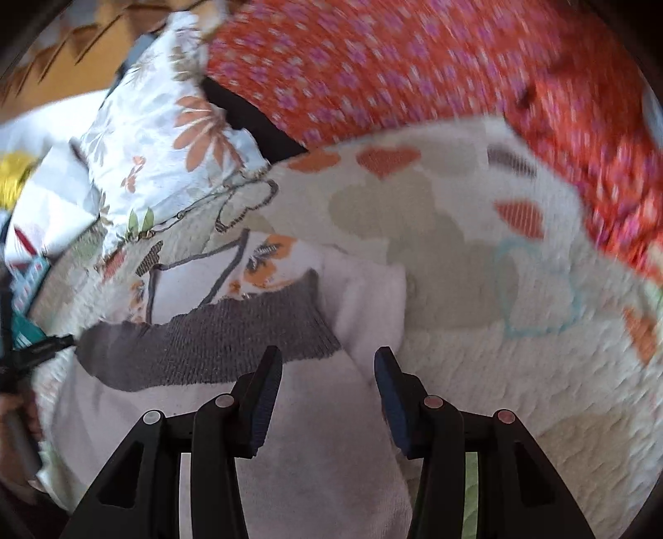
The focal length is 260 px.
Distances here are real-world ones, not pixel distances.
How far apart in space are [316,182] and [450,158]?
180mm

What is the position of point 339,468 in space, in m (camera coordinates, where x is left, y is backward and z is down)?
(-0.006, -0.100, 0.089)

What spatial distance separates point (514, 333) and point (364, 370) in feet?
0.357

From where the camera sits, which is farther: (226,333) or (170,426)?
(226,333)

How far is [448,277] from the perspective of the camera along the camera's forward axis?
0.182 m

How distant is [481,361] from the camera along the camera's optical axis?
0.137 metres

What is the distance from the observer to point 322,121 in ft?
1.289

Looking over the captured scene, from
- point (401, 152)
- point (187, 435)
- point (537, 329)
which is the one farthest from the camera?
point (401, 152)

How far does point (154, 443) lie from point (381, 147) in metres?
0.395

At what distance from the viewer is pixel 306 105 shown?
0.368m

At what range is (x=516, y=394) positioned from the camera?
0.114m

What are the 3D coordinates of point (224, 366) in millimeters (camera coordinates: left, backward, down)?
(69, -155, 55)

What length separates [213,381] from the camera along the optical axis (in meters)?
0.148

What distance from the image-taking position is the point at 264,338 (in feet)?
0.530

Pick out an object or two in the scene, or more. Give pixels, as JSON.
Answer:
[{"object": "red cushion", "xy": [414, 71]}]

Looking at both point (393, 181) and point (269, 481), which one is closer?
point (269, 481)

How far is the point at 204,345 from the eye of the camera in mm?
171

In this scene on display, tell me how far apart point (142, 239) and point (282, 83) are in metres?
0.399
